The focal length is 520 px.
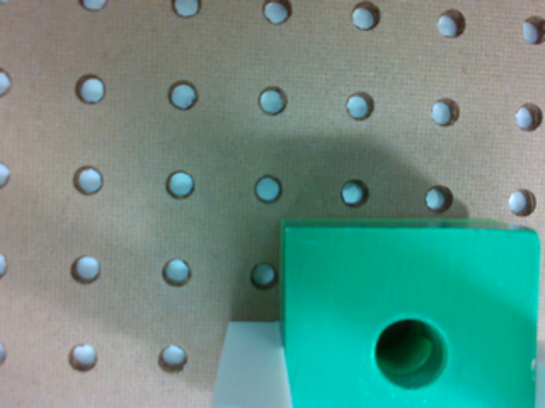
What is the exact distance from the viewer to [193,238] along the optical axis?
0.492 feet

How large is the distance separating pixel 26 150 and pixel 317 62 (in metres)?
0.085

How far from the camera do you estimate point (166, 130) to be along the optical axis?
14.8 cm

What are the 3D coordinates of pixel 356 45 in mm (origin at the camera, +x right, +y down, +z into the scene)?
(24, -45, 150)

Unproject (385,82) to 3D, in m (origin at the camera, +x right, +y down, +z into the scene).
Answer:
(0.032, -0.035, 0.152)

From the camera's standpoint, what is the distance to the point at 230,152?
0.149 metres

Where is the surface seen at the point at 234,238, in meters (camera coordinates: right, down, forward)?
(-0.011, 0.010, 0.151)

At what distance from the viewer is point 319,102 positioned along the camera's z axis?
0.150 meters

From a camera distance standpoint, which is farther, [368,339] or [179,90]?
[179,90]

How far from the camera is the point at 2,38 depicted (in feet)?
0.472

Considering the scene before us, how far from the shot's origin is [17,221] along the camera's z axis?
147mm

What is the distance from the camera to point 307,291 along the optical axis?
122 millimetres

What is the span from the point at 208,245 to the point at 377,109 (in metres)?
0.063

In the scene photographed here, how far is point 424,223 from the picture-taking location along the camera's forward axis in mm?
136

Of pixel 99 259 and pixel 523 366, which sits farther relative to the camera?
pixel 99 259

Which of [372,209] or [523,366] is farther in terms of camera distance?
[372,209]

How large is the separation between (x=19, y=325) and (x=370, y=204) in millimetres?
106

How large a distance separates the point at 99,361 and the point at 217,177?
6.2 centimetres

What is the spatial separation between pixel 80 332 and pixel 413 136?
0.111 meters

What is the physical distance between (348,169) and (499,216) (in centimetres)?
4.8

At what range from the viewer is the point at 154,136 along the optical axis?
0.485ft
